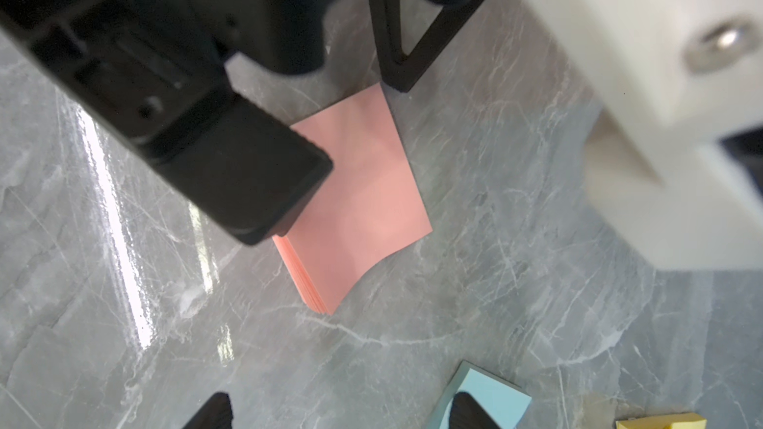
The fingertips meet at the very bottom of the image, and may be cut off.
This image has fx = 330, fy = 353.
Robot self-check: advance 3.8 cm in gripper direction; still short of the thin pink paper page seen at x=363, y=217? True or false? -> True
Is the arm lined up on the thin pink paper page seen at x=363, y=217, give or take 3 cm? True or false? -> True
